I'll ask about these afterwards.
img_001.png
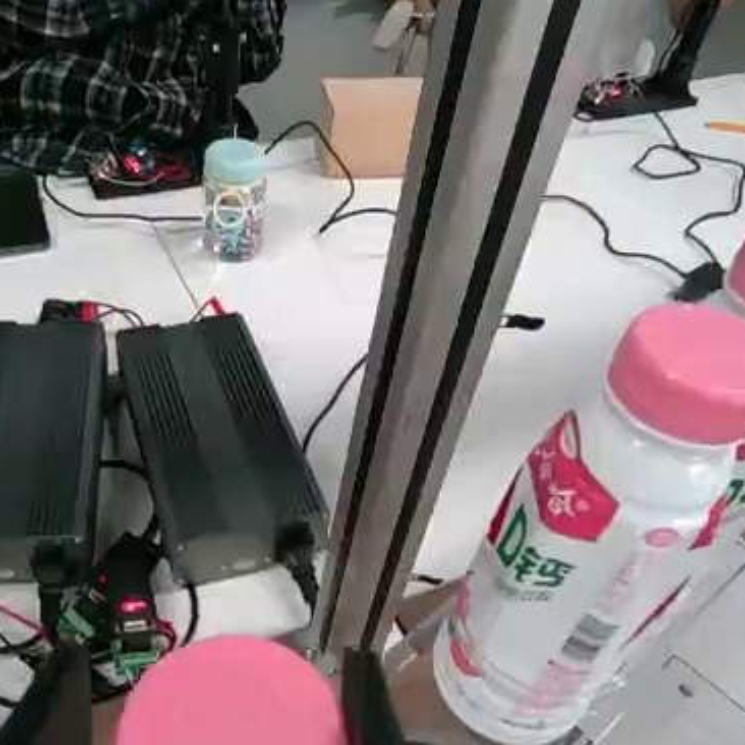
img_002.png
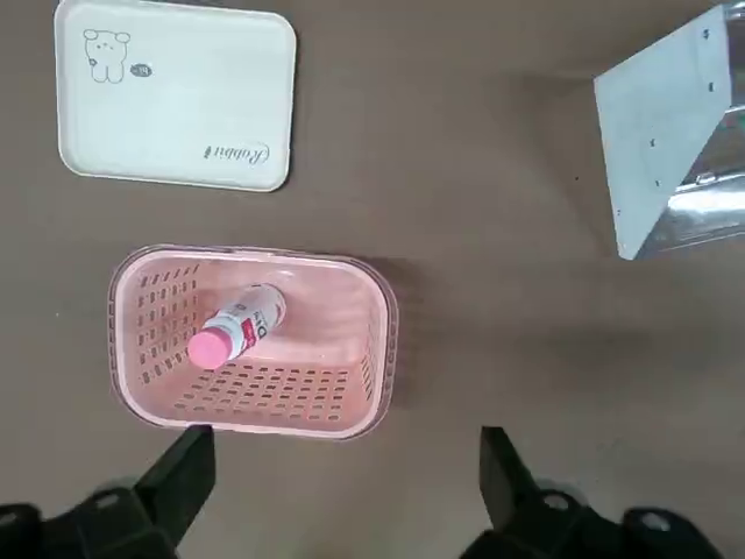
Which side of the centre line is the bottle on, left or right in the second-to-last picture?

Right.

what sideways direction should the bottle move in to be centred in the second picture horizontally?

Right.

